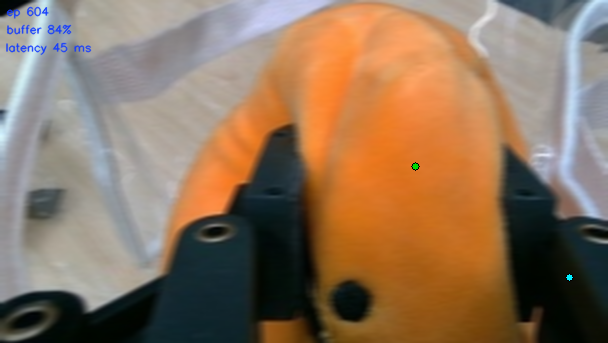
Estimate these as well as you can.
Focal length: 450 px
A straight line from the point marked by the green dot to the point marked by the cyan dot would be 3 centimetres long.
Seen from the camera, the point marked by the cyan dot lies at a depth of 6 centimetres.
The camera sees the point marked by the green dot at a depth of 7 centimetres.
